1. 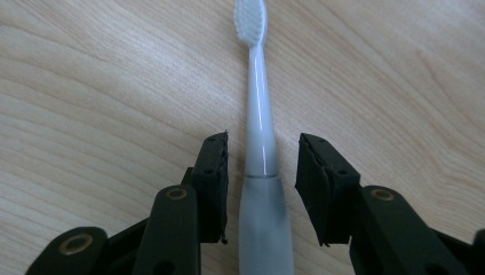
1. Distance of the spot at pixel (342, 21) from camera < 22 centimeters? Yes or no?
Yes.
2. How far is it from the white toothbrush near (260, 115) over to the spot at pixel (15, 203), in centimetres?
11.8 centimeters.
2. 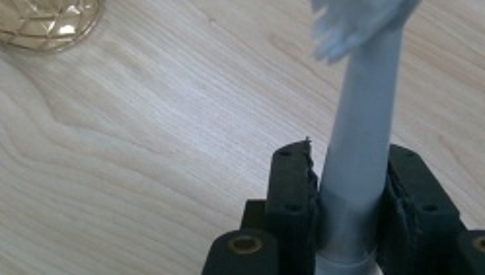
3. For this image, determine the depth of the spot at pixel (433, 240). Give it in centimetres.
7.2 centimeters.
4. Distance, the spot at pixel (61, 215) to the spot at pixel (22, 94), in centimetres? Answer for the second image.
7.2 centimeters.
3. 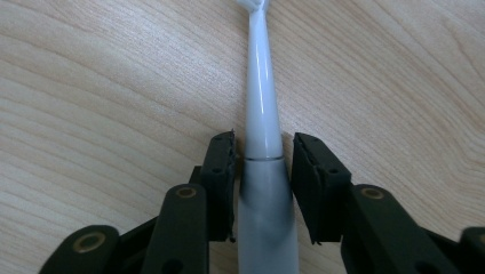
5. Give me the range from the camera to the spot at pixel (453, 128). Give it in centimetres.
12.0 centimeters.
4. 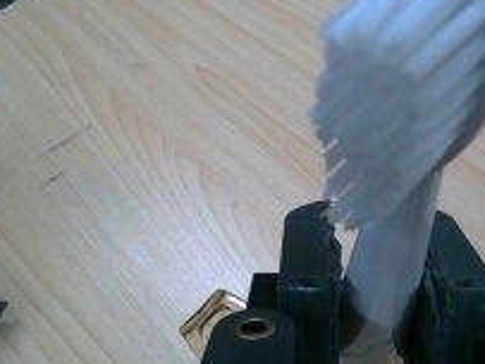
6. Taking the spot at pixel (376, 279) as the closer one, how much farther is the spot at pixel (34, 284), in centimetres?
20.6 centimeters.
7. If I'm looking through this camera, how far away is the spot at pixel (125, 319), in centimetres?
26.8 centimeters.
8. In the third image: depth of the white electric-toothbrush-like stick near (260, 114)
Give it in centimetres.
8.7 centimeters.
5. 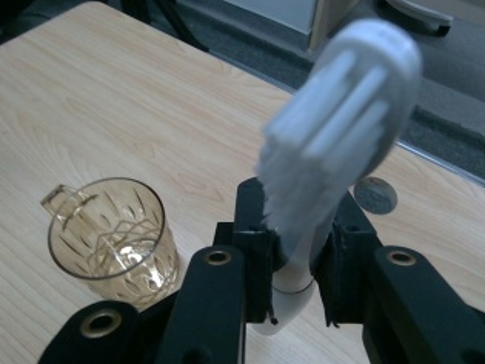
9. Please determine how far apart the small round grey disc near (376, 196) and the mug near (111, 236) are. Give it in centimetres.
27.3 centimeters.
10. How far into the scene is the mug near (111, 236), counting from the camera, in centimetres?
30.1 centimeters.
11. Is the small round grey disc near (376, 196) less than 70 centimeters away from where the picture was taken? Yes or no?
Yes.
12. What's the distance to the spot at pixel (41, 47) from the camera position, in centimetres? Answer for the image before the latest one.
39.3 centimeters.
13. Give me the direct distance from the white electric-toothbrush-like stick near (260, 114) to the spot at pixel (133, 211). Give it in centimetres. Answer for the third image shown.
7.1 centimeters.
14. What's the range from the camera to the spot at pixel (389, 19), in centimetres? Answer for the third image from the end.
11.5 centimeters.
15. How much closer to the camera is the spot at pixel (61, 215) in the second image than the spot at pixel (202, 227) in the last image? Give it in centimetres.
10.1 centimeters.
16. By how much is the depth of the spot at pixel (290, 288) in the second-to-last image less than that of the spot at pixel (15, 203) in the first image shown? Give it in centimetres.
3.4 centimeters.
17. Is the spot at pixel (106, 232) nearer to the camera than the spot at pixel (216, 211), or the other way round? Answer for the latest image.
The spot at pixel (106, 232).
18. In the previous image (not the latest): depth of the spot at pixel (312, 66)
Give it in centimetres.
34.5 centimeters.
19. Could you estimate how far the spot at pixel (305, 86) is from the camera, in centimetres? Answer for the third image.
11.3 centimeters.
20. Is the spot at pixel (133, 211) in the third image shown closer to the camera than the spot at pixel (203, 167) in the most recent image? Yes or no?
Yes.
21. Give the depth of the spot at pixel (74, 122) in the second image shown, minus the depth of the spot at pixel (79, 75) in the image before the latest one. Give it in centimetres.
-12.3 centimeters.
